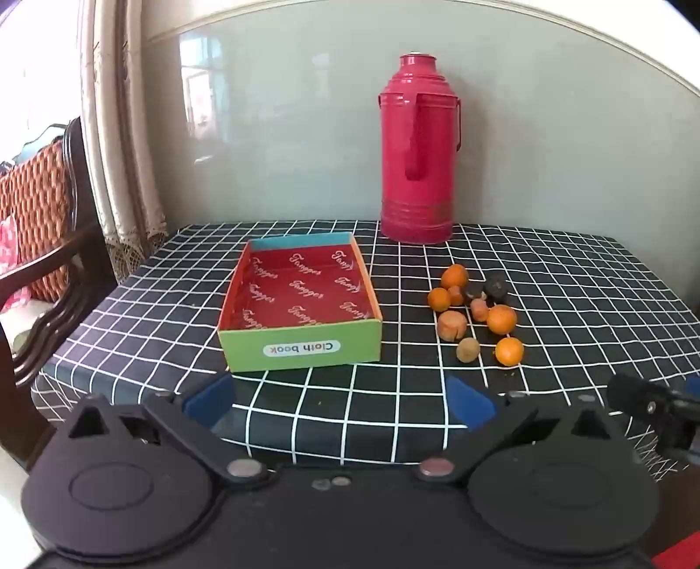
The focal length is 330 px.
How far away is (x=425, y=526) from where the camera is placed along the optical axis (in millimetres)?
44

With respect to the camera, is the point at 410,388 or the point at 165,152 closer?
the point at 410,388

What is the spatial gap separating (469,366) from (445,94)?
438 millimetres

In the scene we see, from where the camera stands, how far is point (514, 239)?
2.013 feet

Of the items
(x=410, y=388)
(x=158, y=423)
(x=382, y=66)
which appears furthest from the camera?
(x=382, y=66)

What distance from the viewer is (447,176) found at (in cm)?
54.0

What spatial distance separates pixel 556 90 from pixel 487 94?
0.180m

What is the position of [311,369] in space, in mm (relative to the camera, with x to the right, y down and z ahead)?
(-34, 76, 338)

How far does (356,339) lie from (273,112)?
0.568 meters

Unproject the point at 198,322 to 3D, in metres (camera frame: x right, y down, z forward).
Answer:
(-0.194, 0.034, 0.407)

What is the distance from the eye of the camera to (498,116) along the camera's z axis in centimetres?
56.4

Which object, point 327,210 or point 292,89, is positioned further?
point 327,210

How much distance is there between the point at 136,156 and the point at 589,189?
109.8 cm

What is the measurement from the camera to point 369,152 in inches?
25.64

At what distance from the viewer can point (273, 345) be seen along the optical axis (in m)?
0.312

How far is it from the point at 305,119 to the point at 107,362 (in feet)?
1.960

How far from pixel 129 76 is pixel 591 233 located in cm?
120.4

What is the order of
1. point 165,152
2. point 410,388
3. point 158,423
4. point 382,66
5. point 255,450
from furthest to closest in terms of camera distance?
1. point 165,152
2. point 382,66
3. point 410,388
4. point 255,450
5. point 158,423

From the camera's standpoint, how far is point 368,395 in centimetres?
30.3

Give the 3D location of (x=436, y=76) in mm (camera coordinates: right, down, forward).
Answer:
(162, -383, 453)

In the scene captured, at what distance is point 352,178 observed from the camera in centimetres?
68.6

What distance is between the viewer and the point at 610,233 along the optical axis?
639 mm

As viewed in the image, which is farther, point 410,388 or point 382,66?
point 382,66
